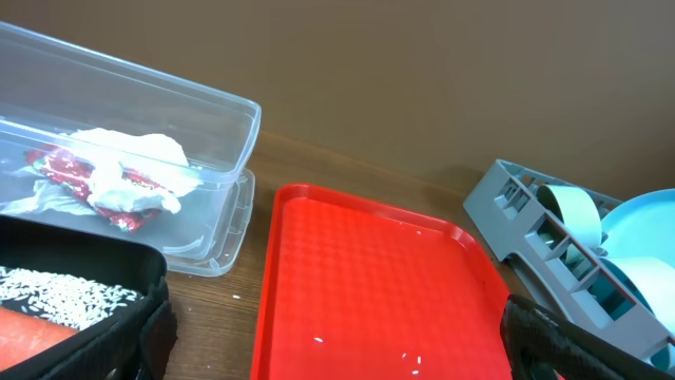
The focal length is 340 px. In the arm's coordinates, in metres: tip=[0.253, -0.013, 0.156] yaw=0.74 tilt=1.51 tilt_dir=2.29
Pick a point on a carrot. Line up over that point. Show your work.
Carrot: at (29, 334)
Spot straight below the gripper: below the picture
Gap right in the picture ≈ -0.131 m
Gap up in the picture ≈ 0.058 m
Picture right, in the arm's axes = (cos(yaw), sin(yaw)) = (cos(0.74), sin(0.74)) = (0.738, 0.674)
Picture up, in the arm's axes = (-sin(yaw), cos(yaw)) = (-0.674, 0.738)
Move = gap right × picture right + gap up × picture up = -0.131 × (0.738, 0.674) + 0.058 × (-0.674, 0.738) = (-0.136, -0.045) m
New position = tip + move = (0.253, -0.013) + (-0.136, -0.045) = (0.117, -0.058) m
Distance to move = √((-0.136)² + (-0.045)²) = 0.143 m
Lined up before the move (within 0.02 m)? 0.143 ≥ 0.02, so no
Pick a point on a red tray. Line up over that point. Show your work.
Red tray: at (385, 290)
Spot straight below the gripper: below the picture
Gap right in the picture ≈ 0.114 m
Gap up in the picture ≈ 0.195 m
Picture right, in the arm's axes = (cos(yaw), sin(yaw)) = (cos(0.74), sin(0.74)) = (0.738, 0.674)
Picture up, in the arm's axes = (-sin(yaw), cos(yaw)) = (-0.674, 0.738)
Move = gap right × picture right + gap up × picture up = 0.114 × (0.738, 0.674) + 0.195 × (-0.674, 0.738) = (-0.047, 0.221) m
New position = tip + move = (0.253, -0.013) + (-0.047, 0.221) = (0.206, 0.208) m
Distance to move = √((-0.047)² + 0.221²) = 0.226 m
Lined up before the move (within 0.02 m)? 0.226 ≥ 0.02, so no
